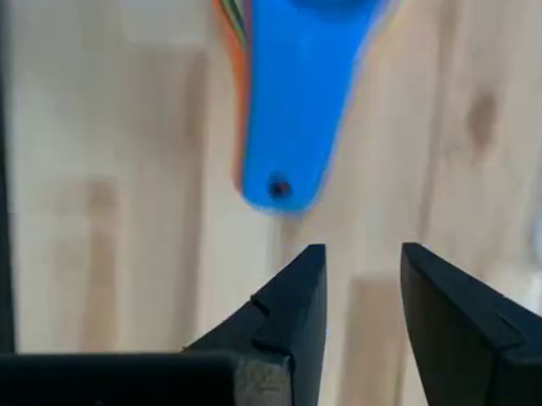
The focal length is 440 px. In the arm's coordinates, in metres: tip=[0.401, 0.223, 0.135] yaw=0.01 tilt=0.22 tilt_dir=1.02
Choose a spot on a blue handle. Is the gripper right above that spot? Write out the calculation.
Blue handle: pixel (279, 174)
Going straight down, the gripper lands at: (316, 178)
Offset right in the picture ≈ -0.021 m
Offset up in the picture ≈ 0.011 m
Picture right, in the arm's axes = (cos(yaw), sin(yaw)) = (cos(0.01), sin(0.01)) = (1.000, 0.010)
Picture up, in the arm's axes = (-sin(yaw), cos(yaw)) = (-0.010, 1.000)
Move = offset right × picture right + offset up × picture up = -0.021 × (1.000, 0.010) + 0.011 × (-0.010, 1.000) = (-0.021, 0.011) m
Goal = tip + move = (0.401, 0.223) + (-0.021, 0.011) = (0.380, 0.234) m
Distance to move = √((-0.021)² + 0.011²) = 0.024 m
Lined up (within 0.02 m)? 0.024 ≥ 0.02, so no
